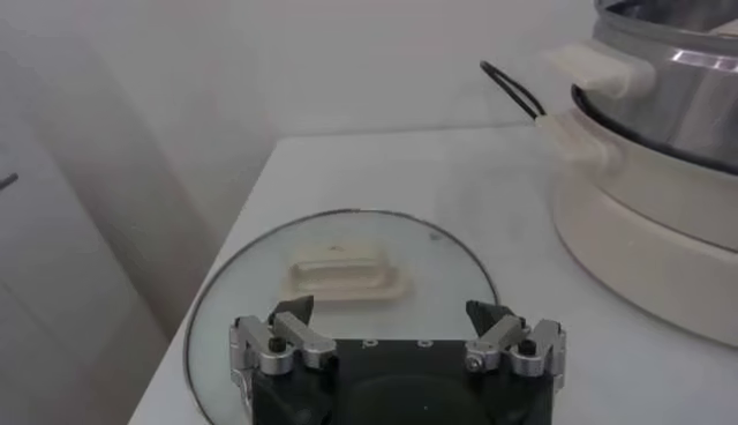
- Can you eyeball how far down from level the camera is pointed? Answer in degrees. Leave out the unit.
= 38
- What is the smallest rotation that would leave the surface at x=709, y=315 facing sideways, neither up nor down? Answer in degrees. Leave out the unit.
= 1
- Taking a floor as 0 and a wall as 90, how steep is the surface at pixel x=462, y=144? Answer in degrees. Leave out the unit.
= 0
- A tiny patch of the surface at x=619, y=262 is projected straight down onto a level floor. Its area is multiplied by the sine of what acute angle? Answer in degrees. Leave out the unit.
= 0
